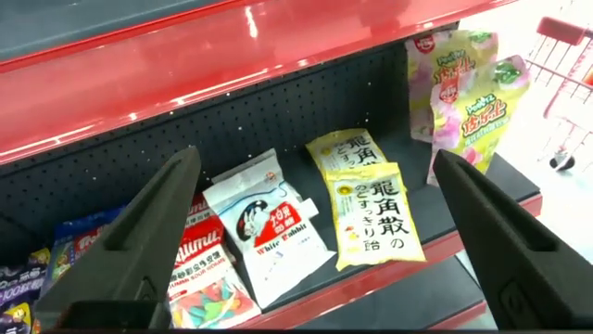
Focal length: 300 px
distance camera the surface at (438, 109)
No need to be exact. Around 44 cm
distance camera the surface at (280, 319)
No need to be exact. Around 45 cm
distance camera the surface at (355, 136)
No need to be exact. Around 62 cm
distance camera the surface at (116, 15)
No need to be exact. Around 14 cm
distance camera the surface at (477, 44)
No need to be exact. Around 54 cm
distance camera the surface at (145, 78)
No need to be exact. Around 14 cm
